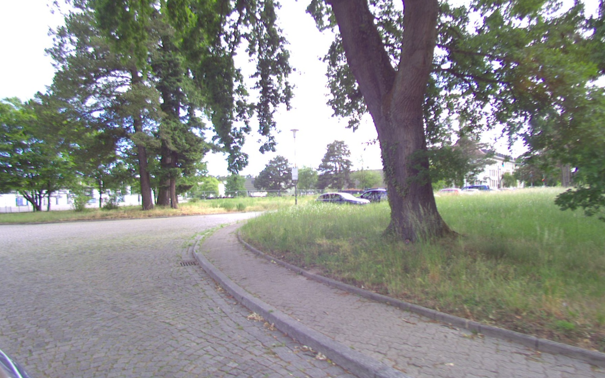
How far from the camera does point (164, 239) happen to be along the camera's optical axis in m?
13.8

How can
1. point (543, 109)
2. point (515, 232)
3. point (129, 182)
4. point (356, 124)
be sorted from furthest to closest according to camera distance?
point (129, 182) > point (356, 124) > point (515, 232) > point (543, 109)

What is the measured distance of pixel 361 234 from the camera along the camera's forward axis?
31.4ft

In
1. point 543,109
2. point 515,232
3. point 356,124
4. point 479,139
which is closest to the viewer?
point 543,109

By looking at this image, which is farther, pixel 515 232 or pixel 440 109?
pixel 440 109

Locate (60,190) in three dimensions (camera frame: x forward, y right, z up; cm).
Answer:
(3608, -2410, -19)

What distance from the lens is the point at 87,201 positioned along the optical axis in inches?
1390

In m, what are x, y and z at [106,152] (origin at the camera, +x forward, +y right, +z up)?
(29.83, -16.13, 2.94)

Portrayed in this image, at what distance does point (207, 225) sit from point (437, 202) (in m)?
14.0

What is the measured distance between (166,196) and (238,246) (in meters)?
23.5

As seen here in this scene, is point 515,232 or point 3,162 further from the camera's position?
point 3,162

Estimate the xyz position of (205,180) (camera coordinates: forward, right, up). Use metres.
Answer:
(54.24, -14.48, 1.21)

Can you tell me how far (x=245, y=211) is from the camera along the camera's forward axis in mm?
31768

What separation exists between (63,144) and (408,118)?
2564cm

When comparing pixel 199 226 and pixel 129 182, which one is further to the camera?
pixel 129 182

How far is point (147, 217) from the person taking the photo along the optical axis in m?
27.1

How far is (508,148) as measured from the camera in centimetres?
923

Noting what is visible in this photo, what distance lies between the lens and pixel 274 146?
12835mm

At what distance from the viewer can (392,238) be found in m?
8.30

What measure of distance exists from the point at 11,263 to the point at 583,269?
11811mm

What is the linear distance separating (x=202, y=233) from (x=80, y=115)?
1356cm

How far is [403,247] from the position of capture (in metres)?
7.49

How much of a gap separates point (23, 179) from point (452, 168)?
1917 inches
